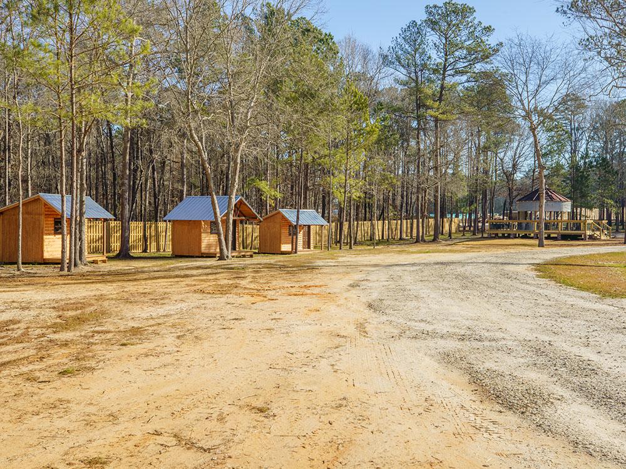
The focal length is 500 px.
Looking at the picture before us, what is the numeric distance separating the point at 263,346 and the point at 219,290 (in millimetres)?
6511

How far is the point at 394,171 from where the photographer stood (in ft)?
152

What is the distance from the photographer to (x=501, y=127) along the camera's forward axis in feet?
117

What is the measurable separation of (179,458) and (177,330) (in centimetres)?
483

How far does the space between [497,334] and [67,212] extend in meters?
21.7

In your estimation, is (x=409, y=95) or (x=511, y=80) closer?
(x=511, y=80)

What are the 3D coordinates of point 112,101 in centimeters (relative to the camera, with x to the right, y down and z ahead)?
(-826, -548, 2062)

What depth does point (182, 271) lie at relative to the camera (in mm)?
19391

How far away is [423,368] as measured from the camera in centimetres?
651

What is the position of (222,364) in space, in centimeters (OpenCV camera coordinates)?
(-121, 173, 669)

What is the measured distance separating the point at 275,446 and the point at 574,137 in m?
67.1

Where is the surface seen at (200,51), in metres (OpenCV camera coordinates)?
(-5.70, -9.28, 25.41)

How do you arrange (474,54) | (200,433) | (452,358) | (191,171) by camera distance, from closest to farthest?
(200,433) < (452,358) < (474,54) < (191,171)

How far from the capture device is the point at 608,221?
62.9m

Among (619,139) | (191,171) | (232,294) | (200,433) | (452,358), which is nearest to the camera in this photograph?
(200,433)

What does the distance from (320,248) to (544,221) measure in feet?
68.0

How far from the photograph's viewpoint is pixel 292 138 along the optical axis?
3322 centimetres

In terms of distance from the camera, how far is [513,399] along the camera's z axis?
535cm

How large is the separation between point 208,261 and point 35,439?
20.6 meters

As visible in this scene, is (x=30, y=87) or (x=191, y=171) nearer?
(x=30, y=87)

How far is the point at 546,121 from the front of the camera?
36125 mm

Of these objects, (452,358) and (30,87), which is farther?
(30,87)

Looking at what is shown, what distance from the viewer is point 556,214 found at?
164 feet
